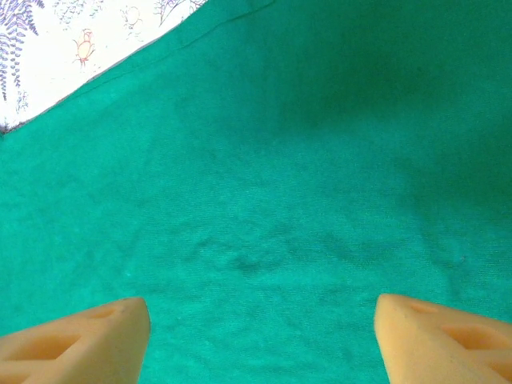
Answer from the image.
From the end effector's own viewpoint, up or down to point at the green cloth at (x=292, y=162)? Up.
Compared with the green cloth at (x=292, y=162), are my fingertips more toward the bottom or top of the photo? Bottom.
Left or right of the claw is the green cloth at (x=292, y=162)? Right.
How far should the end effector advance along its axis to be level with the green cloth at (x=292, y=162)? 68 mm.
